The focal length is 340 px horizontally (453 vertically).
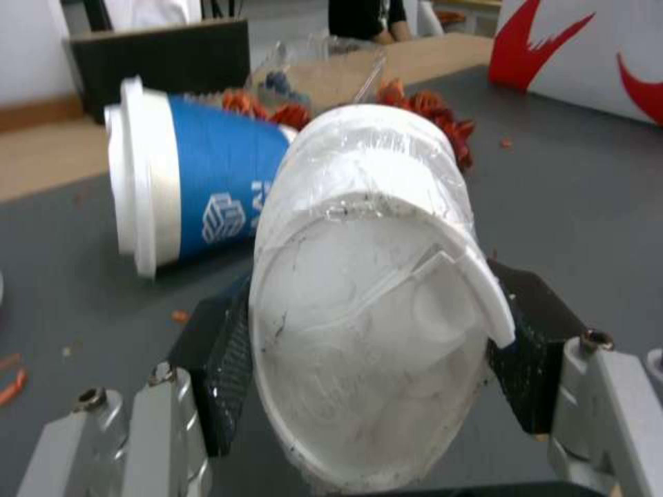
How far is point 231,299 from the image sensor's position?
0.11 metres

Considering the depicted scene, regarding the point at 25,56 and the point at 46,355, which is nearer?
the point at 46,355

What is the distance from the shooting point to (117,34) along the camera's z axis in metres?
0.41

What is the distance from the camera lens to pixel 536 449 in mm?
143

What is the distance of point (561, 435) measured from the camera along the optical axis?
0.09 meters

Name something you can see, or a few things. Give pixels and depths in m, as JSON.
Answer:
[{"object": "blue cup", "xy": [201, 186], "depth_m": 0.191}]

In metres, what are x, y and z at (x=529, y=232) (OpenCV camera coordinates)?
(0.152, -0.011, 0.256)

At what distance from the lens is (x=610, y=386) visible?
0.07 metres

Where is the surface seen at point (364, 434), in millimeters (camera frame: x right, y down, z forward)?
(11, 45, 110)

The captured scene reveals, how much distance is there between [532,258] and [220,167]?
0.21m

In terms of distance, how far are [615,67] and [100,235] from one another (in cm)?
58.5

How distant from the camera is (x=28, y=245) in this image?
250mm

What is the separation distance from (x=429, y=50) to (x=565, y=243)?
2.014ft

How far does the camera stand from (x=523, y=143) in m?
0.38

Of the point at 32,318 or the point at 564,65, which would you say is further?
the point at 564,65

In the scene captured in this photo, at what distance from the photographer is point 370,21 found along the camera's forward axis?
1743 mm

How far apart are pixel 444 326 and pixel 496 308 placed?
1.5 centimetres

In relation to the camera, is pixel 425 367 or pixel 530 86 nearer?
pixel 425 367
